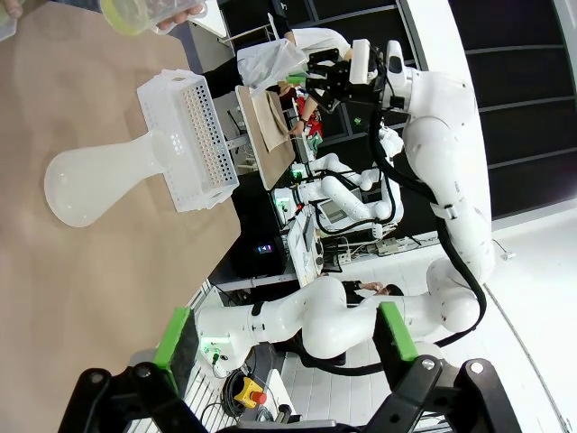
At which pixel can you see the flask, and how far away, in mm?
(95, 180), 324 mm

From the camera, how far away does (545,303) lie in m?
2.65

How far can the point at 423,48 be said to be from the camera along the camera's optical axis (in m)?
3.64

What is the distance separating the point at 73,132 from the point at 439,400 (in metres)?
0.50

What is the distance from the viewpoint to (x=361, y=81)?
455 mm

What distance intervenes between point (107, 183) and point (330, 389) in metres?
2.98

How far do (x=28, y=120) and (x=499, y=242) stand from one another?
5054 millimetres

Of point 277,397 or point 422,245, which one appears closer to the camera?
point 277,397

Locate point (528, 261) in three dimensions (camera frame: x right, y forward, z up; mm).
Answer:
(3123, 3397, -502)

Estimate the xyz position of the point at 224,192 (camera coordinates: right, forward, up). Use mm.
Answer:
(-140, 716, 66)

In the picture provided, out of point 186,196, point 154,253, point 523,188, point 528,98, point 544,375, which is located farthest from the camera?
point 523,188

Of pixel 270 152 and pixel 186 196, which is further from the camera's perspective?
pixel 270 152

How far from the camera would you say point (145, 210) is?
53.3cm

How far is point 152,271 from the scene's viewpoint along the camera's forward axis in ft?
1.70

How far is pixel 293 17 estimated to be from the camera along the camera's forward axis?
4.05m

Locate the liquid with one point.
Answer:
[133, 13]

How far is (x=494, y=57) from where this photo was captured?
11.316ft

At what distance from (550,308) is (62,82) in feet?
13.02

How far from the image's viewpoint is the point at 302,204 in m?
2.00
